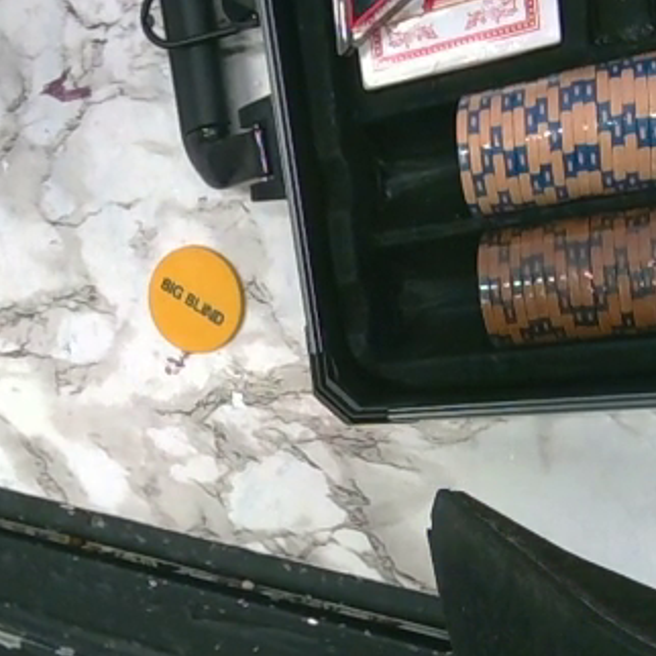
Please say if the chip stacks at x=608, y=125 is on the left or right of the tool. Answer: right
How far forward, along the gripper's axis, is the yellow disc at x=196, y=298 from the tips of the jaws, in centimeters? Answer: around 18.7 centimeters
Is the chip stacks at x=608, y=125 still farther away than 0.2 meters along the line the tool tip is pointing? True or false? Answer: false
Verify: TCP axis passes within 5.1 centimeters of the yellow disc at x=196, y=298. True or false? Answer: false
